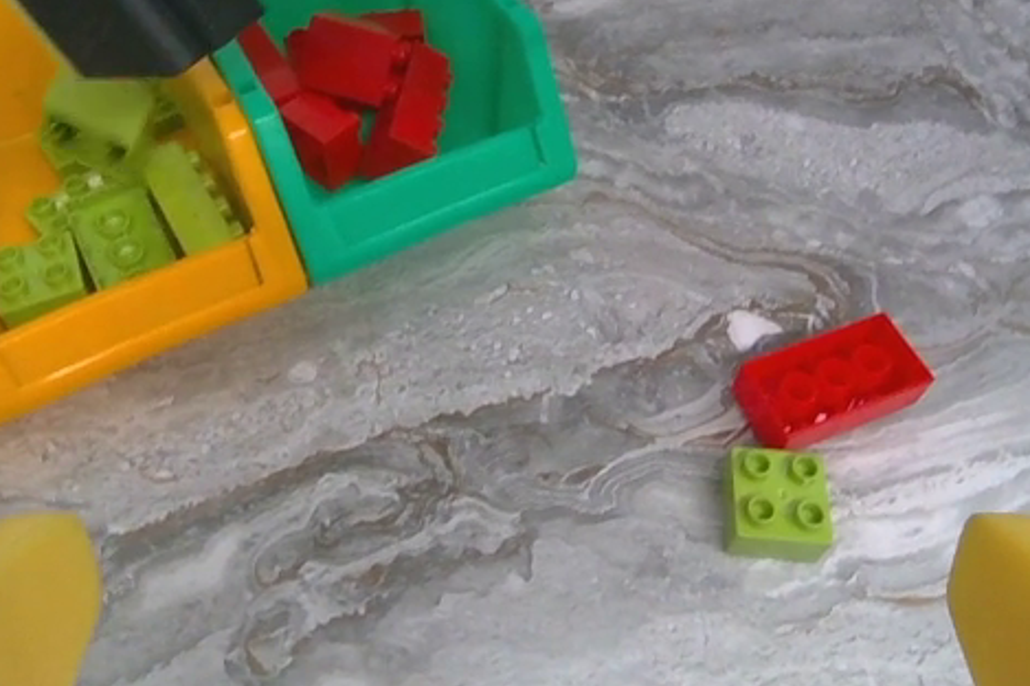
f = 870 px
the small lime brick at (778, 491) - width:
3 centimeters
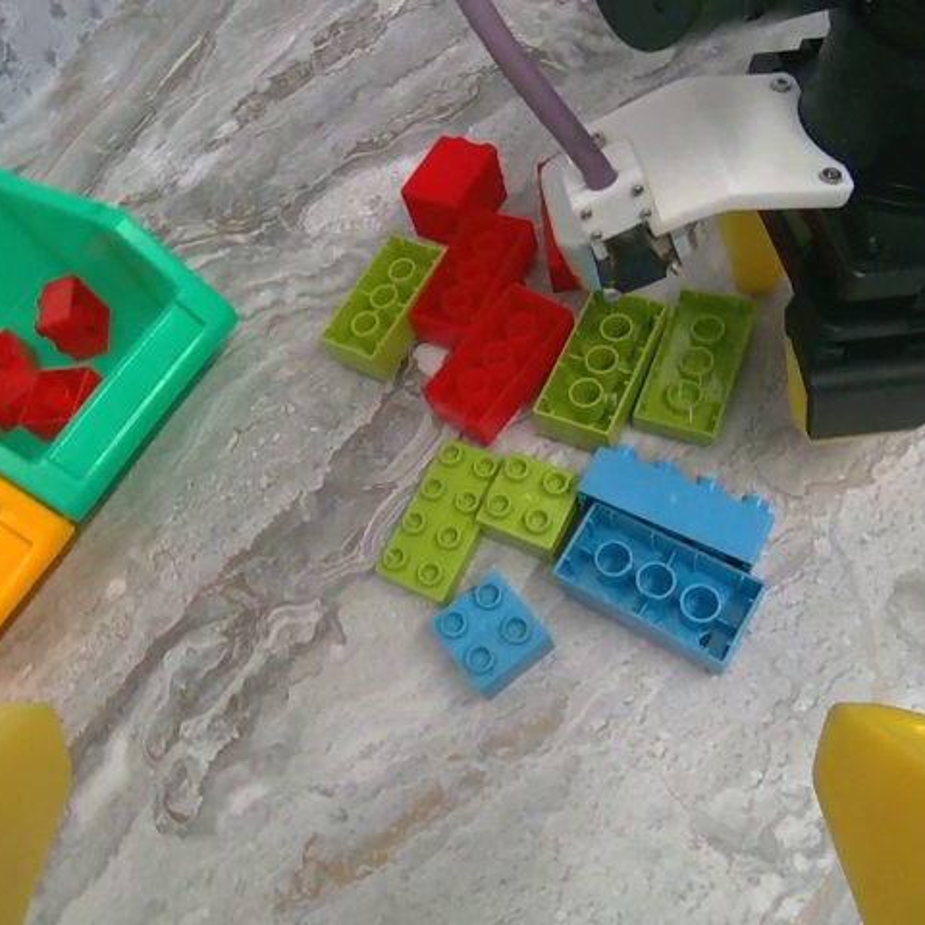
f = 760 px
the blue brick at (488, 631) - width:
3 centimeters
